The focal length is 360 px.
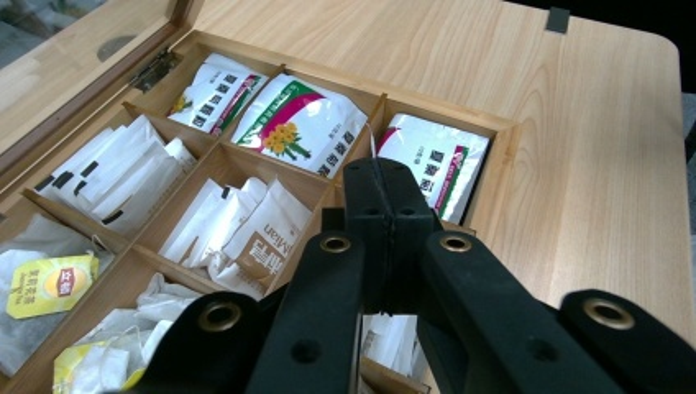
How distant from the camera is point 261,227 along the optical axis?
0.590 feet

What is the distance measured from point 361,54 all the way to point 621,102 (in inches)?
9.41

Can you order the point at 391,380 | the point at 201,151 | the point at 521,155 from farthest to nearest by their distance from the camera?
the point at 521,155 > the point at 201,151 > the point at 391,380

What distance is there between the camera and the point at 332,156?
0.21 metres

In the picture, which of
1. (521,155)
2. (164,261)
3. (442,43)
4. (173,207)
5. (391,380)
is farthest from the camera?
(442,43)

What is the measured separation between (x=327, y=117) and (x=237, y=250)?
0.320ft

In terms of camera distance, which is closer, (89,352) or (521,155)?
(89,352)

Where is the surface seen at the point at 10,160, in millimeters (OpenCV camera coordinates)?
(-162, -18, 170)

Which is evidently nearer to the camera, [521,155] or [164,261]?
[164,261]

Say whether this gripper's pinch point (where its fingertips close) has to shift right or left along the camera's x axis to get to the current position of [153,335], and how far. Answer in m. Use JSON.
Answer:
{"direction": "left", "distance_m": 0.086}

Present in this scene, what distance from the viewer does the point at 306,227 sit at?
0.17 meters

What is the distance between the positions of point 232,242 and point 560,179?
0.24 meters

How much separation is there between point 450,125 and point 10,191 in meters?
0.23

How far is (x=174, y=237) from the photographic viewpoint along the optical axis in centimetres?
18.0

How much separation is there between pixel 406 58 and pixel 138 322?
12.24 inches

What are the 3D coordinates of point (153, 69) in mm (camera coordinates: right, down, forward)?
(-124, -81, 226)

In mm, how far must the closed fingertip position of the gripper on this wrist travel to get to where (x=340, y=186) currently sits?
70

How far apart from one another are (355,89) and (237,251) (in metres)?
0.12

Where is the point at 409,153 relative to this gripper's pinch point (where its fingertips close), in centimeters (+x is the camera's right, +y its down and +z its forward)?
(3.0, -2.0, 9.5)

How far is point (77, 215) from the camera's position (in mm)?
172

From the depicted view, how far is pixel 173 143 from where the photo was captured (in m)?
0.21

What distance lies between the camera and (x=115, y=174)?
0.19 m

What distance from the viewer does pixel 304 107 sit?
21.4 cm

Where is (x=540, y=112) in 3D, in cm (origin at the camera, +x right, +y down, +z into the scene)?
(16.7, -7.4, 30.7)

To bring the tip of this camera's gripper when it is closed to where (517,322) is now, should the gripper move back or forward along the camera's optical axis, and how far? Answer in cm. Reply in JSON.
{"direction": "back", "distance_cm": 5.8}

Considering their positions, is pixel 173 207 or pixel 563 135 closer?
pixel 173 207

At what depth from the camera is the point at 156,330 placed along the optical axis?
0.488 feet
